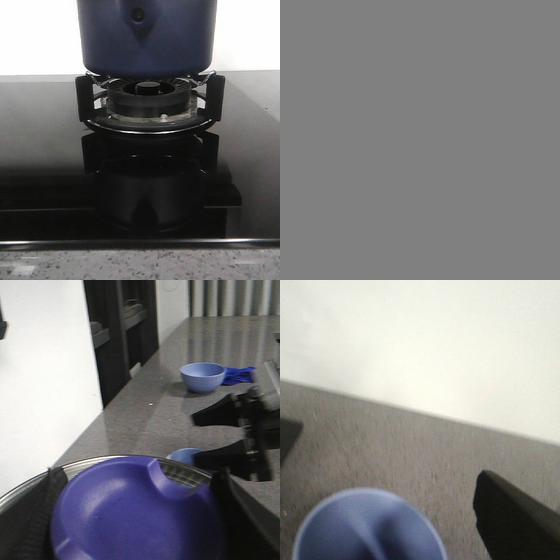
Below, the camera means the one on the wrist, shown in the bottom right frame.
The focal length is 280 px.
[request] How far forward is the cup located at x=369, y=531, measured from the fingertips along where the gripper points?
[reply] 2.8 in
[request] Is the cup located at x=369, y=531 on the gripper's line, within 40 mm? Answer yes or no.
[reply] no
